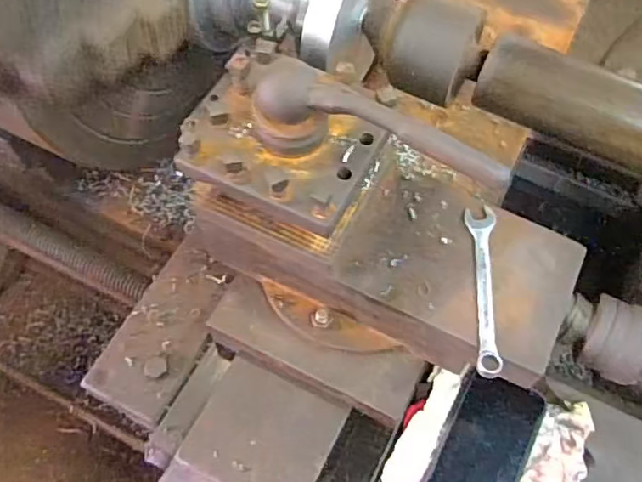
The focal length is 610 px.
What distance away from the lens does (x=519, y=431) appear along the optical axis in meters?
0.592

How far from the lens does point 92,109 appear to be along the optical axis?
62.8 centimetres

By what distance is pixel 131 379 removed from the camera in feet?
2.127

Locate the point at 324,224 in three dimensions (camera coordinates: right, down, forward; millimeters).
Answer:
(3, -12, 467)

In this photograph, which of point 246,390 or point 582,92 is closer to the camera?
point 582,92

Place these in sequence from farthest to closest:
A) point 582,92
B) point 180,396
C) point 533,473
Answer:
1. point 180,396
2. point 533,473
3. point 582,92

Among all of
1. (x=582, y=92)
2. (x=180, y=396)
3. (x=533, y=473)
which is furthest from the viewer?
(x=180, y=396)

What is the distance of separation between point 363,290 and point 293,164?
0.124 meters

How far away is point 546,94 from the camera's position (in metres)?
0.541

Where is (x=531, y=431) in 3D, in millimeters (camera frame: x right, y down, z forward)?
(207, 187, 591)

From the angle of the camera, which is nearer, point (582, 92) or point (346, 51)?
point (582, 92)

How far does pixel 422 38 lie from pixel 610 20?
1.909 metres

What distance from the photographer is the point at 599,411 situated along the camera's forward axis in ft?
2.005

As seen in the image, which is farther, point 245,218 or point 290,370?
point 290,370

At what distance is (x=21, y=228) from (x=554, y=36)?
85.8 cm

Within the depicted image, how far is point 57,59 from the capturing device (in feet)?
1.804

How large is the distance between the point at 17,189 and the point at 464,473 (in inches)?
32.19

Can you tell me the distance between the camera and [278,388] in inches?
23.39

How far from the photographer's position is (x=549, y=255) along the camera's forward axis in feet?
1.735

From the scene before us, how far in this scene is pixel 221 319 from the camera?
614 mm

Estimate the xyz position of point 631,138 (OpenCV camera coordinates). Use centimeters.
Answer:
(27.3, -9.0, 52.4)

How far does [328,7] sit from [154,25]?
6.48 inches

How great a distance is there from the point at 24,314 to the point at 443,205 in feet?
3.054
